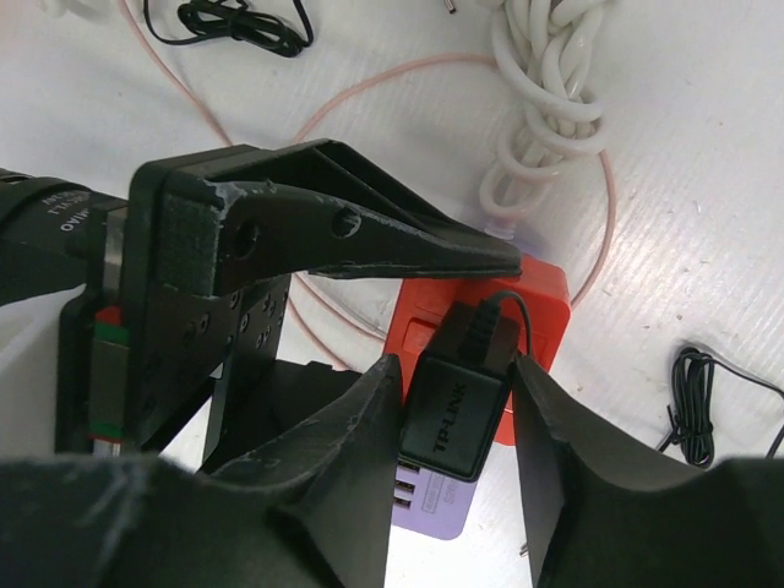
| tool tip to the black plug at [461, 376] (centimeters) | 2 |
